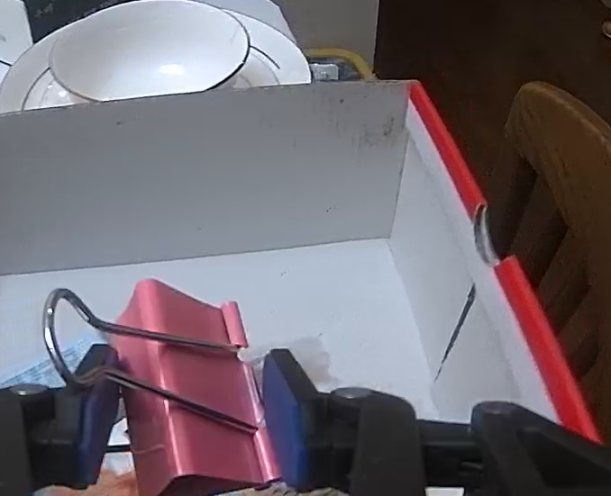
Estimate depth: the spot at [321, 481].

Roughly 10.3 cm.

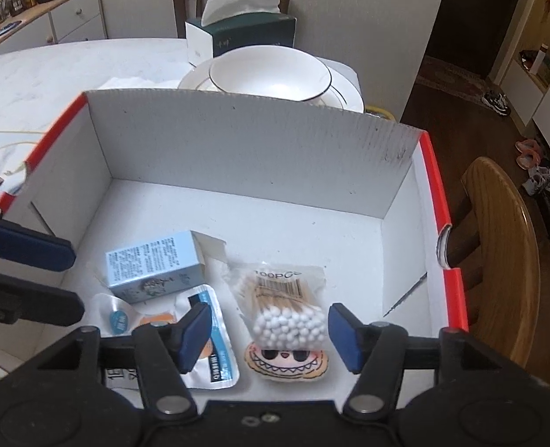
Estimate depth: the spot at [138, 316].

Roughly 22.7 cm.

